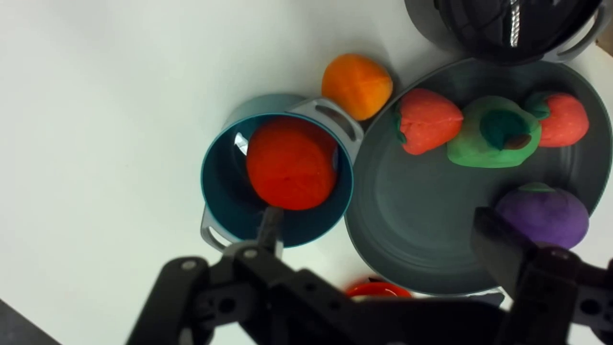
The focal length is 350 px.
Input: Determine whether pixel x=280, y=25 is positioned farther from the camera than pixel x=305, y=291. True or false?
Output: true
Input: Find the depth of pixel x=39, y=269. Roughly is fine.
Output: 38 centimetres
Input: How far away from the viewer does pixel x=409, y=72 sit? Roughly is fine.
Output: 31 centimetres
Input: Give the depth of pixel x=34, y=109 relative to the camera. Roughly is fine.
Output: 31 centimetres
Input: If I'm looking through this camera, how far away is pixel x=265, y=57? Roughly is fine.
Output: 30 centimetres
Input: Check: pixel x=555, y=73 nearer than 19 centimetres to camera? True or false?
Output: false
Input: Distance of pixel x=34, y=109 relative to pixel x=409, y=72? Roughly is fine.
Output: 33 centimetres
